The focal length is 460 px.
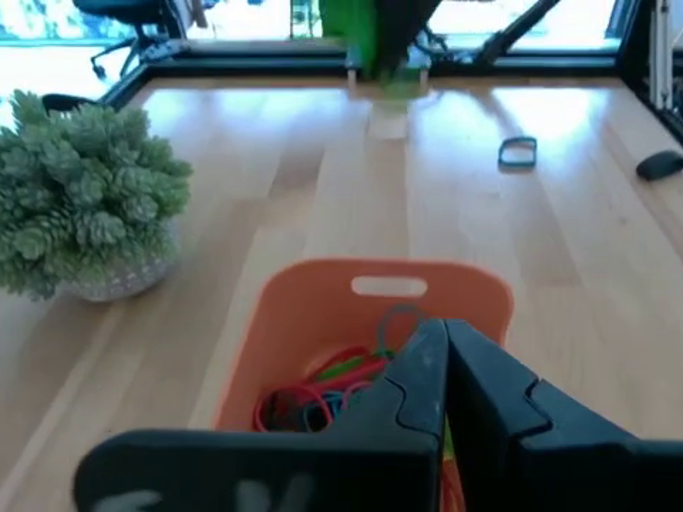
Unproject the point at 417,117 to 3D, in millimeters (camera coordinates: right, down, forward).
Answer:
(100, -180, 593)

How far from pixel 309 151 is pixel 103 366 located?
31.4 centimetres

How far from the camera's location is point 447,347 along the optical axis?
8.7 centimetres

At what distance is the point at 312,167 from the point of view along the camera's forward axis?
0.514 m

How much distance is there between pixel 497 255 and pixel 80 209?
1.014ft

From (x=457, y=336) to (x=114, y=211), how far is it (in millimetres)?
289

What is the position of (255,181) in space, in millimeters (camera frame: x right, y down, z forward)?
(-90, -79, 501)

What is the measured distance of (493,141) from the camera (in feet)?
1.752

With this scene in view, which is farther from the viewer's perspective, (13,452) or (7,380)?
(7,380)

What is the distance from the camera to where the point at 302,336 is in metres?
0.298

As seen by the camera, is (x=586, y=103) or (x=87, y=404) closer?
(x=87, y=404)

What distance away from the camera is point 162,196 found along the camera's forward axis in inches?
13.24

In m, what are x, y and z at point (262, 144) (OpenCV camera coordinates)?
(-0.092, -0.132, 0.560)

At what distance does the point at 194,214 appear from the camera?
463 mm

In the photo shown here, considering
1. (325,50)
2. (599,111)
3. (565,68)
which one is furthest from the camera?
(325,50)

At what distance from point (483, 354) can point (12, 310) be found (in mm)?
412

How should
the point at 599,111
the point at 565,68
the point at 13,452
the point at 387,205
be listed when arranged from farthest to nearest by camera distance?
1. the point at 565,68
2. the point at 599,111
3. the point at 387,205
4. the point at 13,452

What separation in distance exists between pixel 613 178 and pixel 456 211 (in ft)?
0.603

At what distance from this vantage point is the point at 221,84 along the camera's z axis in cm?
70.6

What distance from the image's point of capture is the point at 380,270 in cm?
27.7

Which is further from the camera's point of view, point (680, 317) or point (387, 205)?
point (387, 205)

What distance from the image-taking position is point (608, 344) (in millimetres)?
310

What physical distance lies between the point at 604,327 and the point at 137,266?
34.3 cm
